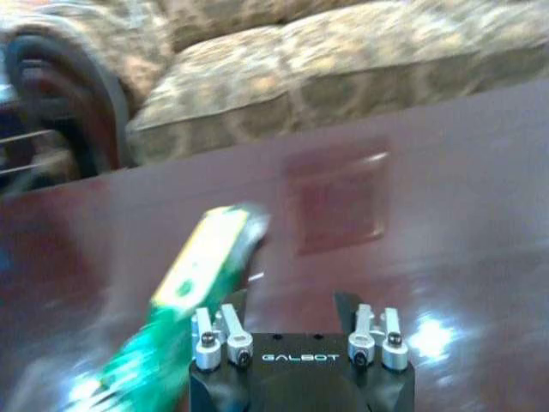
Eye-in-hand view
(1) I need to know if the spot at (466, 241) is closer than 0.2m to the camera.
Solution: No
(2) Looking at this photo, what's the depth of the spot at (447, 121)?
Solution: About 0.467m.
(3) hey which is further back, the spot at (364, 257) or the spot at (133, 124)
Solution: the spot at (133, 124)
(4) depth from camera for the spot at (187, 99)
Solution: About 0.887m.
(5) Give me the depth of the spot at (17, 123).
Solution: Around 1.010m.
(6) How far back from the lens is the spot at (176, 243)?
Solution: Depth: 0.382m.
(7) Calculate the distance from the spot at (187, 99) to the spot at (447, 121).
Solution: Close to 0.726m.
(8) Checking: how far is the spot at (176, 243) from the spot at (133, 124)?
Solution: Around 0.673m.
